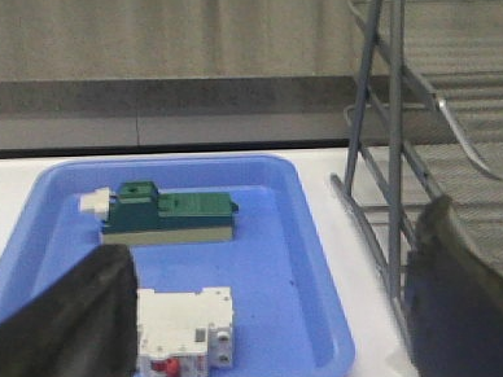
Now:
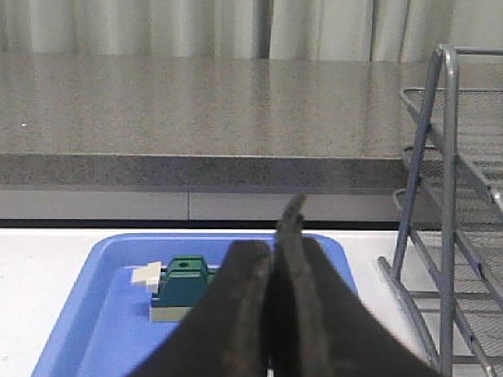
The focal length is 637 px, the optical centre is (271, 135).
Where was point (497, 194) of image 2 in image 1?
[442, 102]
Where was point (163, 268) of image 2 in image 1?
[112, 195]
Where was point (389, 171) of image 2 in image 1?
[340, 88]
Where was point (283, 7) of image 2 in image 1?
out of view
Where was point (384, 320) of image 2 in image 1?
[334, 235]
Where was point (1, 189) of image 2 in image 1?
out of view
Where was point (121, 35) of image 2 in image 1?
out of view
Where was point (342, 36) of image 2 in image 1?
out of view
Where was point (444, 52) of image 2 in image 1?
out of view
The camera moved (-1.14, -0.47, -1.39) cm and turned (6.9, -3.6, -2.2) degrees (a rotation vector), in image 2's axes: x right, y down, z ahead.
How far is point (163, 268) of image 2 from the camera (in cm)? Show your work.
Same point in image 1: (112, 195)
Lens distortion: small
With the camera's turn undone = (112, 195) rotated by (-6.9, 3.6, 2.2) degrees = (148, 267)
Parallax in x = 148 - 163 = -15 px
Pixels from centre = 148 - 271 = -123 px
Depth = (focal length * move right - pixels from centre * move ahead) / parallax = (637 * (-1.14) - (-123) * (-1.39)) / (-15) = (-726.18 - 170.97) / (-15) = -897.15 / (-15) = 59.8 cm
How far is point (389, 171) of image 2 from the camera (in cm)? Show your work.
Same point in image 1: (340, 88)
Lens distortion: small
With the camera's turn undone = (340, 88) rotated by (-6.9, 3.6, 2.2) degrees = (381, 168)
Parallax in x = 381 - 389 = -8 px, too small to triangulate
Depth ~ 75.3 cm
